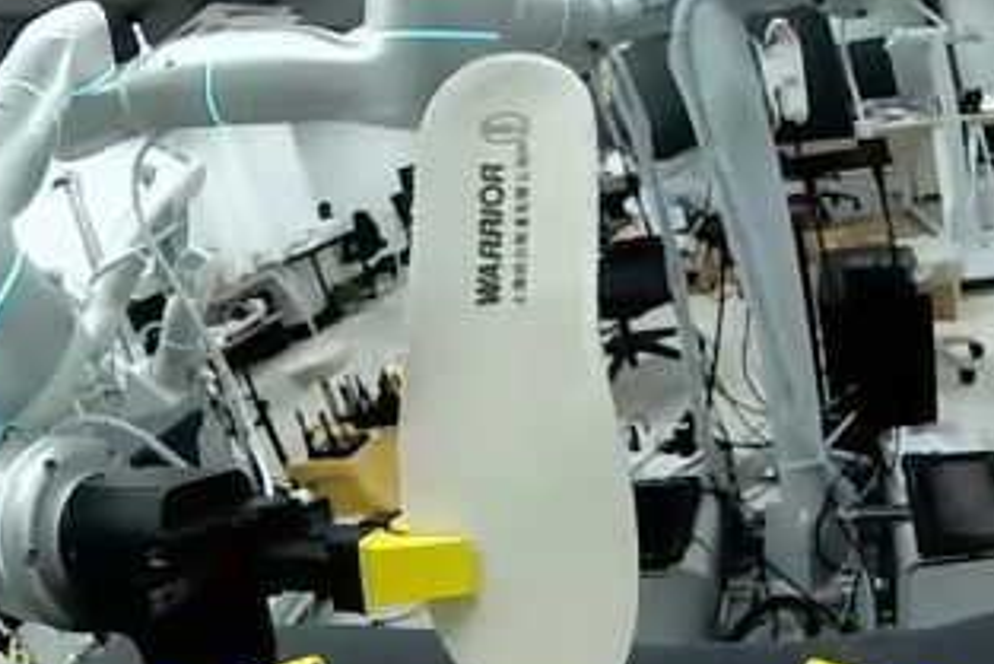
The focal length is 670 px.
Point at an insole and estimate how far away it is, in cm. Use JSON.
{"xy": [509, 420], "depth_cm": 22.7}
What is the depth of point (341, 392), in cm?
242.2
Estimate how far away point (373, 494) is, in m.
2.23
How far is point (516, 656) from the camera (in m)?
0.24
